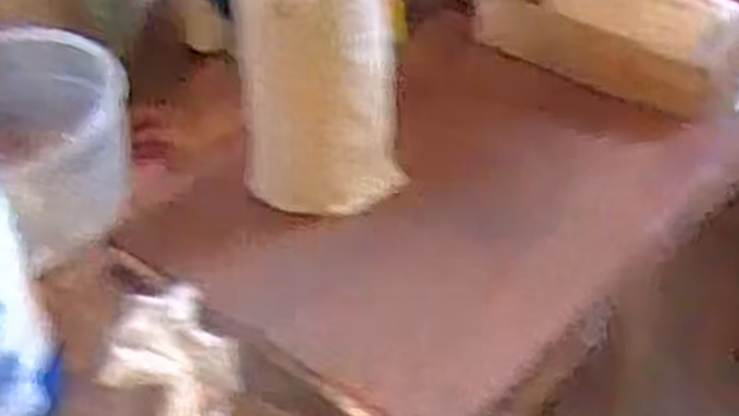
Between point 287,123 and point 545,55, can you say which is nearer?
point 287,123

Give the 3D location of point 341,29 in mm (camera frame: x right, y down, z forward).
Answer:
(-14, -90, 547)

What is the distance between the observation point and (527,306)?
520mm

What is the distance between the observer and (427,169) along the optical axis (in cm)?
63.5

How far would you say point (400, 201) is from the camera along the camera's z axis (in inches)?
24.17

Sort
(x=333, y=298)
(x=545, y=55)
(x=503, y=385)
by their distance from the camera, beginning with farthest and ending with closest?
1. (x=545, y=55)
2. (x=333, y=298)
3. (x=503, y=385)

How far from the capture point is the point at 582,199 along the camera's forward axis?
1.912 feet

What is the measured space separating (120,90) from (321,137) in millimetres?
138

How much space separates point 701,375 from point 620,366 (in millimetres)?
107

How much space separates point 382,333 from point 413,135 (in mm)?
179

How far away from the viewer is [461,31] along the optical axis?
29.26 inches

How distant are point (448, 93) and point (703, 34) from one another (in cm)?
15.8

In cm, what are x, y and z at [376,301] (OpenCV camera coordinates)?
(0.4, 4.6, 54.4)

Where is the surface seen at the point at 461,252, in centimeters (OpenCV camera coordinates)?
(4.8, 2.3, 56.7)

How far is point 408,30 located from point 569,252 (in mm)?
259

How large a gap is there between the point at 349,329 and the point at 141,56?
1.110ft

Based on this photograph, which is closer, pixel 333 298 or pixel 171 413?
pixel 171 413

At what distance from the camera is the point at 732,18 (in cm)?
65.4

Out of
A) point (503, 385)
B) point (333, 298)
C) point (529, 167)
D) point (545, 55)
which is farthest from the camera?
point (545, 55)

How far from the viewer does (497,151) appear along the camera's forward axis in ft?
2.09

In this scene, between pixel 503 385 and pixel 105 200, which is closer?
pixel 503 385

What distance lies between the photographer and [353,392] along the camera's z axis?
0.49 meters

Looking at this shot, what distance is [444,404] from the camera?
0.48 metres
